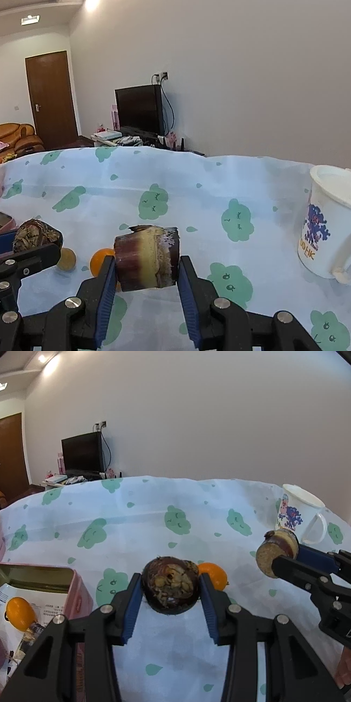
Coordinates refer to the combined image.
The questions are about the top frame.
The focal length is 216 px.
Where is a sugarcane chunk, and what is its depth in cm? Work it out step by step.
Pixel: (146, 259)
Edges: (115, 260), (179, 253)
Size in pixels = sqrt((179 - 115)**2 + (260 - 253)**2) = 64 px
Physical size ~ 3.5 cm
Depth = focal length * physical size / size in pixels = 216 * 3.5 / 64 = 11.8 cm
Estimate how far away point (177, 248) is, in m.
0.116
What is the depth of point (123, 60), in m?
1.981
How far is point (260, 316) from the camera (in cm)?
6.9
